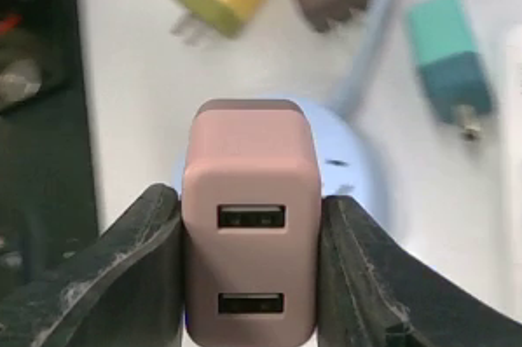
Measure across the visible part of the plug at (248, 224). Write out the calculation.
Real size ≈ 2.5 cm
Opposite edges: (184, 224), (320, 224)
Apparent size = 320 - 184 = 136 px
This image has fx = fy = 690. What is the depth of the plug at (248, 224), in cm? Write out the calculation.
Distance from the camera = focal length * real size / apparent size = 690 * 2.5 / 136 = 12.7 cm
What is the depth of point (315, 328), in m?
0.133
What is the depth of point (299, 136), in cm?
13.7
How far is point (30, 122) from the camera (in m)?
0.444
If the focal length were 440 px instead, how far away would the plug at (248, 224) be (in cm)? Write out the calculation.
Distance from the camera = focal length * real size / apparent size = 440 * 2.5 / 136 = 8.1 cm
